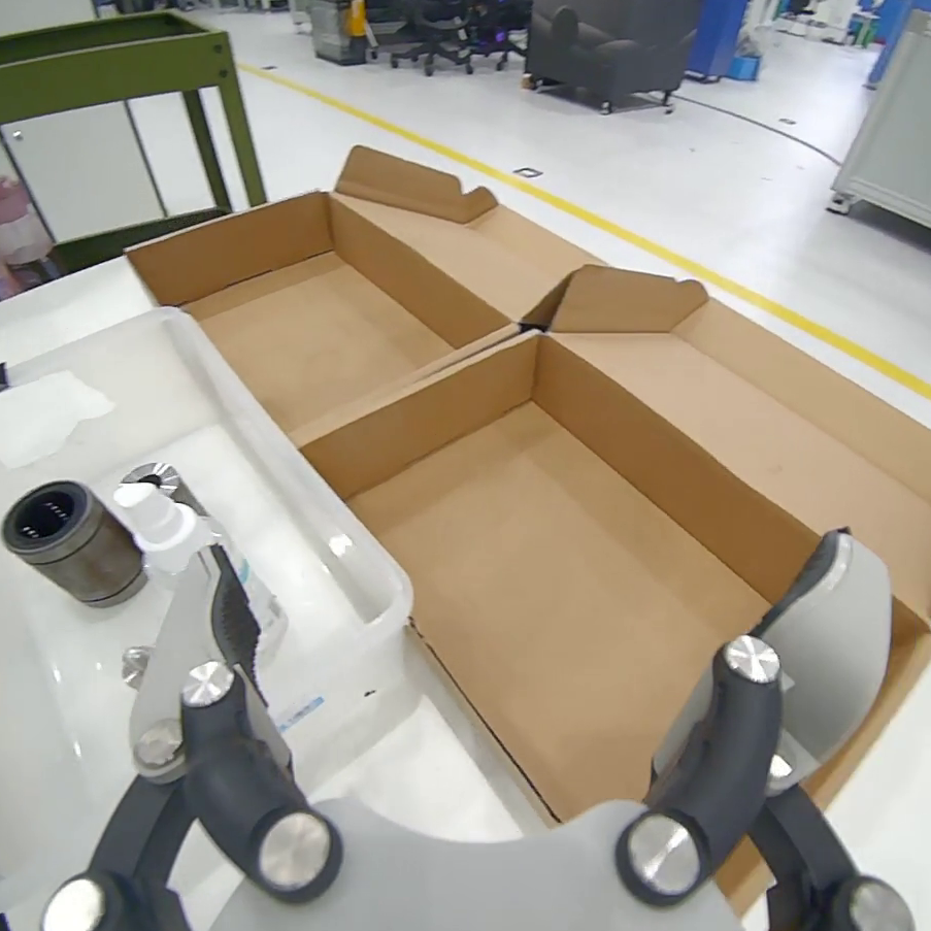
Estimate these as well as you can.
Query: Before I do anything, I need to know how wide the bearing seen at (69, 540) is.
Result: 5.1 centimeters
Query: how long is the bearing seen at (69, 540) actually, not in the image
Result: 8.3 centimeters
